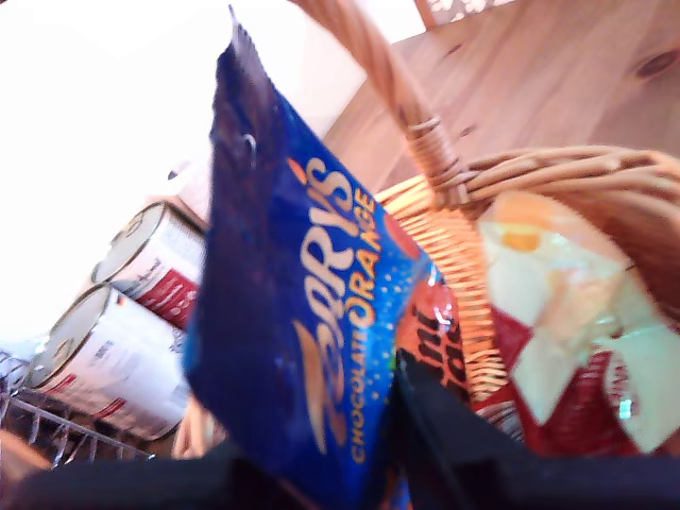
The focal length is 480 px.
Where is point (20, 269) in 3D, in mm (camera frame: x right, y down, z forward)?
(-301, 8, 445)

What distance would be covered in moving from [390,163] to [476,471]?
0.426 metres

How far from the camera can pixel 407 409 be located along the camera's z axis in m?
0.102

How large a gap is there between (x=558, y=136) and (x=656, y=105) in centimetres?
6.1

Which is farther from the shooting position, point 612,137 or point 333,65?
point 333,65

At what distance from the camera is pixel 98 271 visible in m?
0.460

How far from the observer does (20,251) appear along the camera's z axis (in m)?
0.444

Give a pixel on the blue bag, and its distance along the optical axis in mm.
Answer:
[292, 320], 85 mm

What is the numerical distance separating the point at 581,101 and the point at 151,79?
404 mm

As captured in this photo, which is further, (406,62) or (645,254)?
(406,62)

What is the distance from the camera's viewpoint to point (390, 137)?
50.6 centimetres

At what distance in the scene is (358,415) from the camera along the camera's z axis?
9.4cm

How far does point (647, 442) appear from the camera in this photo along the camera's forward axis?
0.125 m

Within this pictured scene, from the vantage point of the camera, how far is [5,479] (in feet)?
1.077

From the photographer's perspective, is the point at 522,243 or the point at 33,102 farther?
the point at 33,102

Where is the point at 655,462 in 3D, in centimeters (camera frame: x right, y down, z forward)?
(3.6, 2.3, 5.6)

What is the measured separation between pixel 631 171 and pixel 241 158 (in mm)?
112

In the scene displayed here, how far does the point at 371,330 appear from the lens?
0.113m
